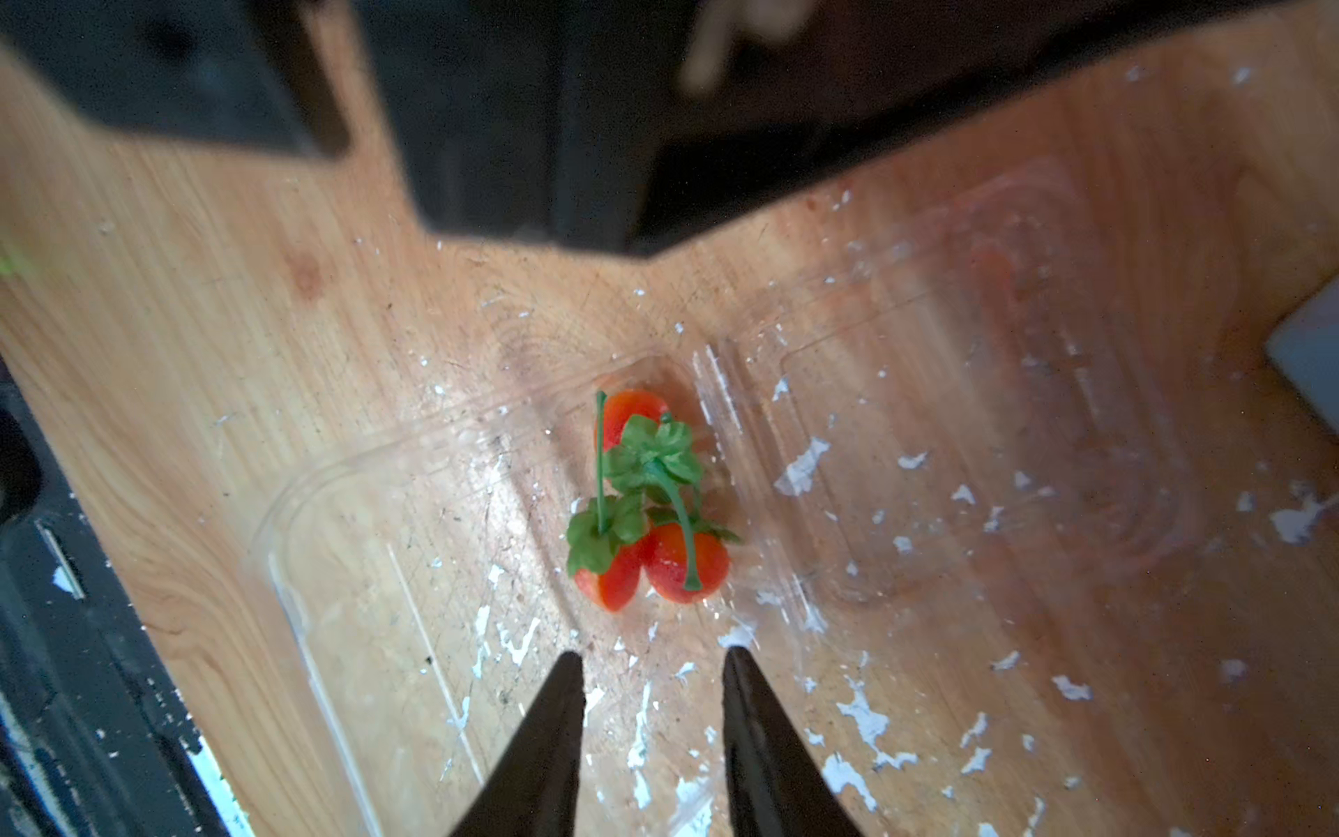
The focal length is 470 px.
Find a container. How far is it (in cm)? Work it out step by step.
Pixel: (923, 411)
Edge pixels: (325, 730), (1151, 384)
Apparent size = √((1151 − 325)² + (730 − 384)²) = 896 px
Physical size ≈ 28.4 cm
Depth = focal length × physical size ÷ apparent size = 470 × 28.4 ÷ 896 = 14.9 cm
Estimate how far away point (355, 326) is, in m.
0.156
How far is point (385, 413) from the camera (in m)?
0.157
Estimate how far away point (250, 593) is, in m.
0.164
